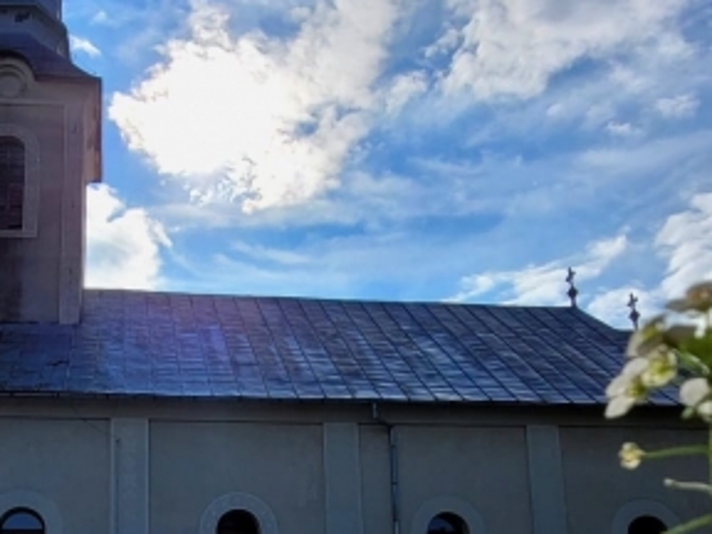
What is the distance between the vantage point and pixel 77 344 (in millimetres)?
16186

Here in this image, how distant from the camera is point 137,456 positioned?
14.7 m

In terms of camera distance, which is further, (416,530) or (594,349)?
(594,349)

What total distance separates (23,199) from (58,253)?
44.3 inches

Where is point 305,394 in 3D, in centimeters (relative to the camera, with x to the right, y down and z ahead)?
(-78, 183, 1559)

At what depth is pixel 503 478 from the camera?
53.3 ft

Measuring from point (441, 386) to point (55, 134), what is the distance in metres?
7.54

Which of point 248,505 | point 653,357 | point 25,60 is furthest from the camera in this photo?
point 25,60

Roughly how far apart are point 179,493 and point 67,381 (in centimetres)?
220

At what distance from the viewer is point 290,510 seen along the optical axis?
49.5 ft

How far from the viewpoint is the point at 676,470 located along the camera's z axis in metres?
17.8

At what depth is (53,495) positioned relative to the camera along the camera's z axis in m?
14.2

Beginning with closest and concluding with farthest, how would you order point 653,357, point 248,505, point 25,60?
point 653,357 < point 248,505 < point 25,60

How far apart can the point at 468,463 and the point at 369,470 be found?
4.96ft

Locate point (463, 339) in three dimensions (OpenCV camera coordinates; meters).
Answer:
(1.75, 1.26, 19.23)

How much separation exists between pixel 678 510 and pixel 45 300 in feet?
33.1

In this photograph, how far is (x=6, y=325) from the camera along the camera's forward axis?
54.1 ft

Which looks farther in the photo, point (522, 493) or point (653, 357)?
point (522, 493)

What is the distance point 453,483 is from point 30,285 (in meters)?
7.20

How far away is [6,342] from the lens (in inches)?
630

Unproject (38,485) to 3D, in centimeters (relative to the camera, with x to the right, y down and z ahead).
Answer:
(-434, 299, 1423)

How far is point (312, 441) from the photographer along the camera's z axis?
15514mm
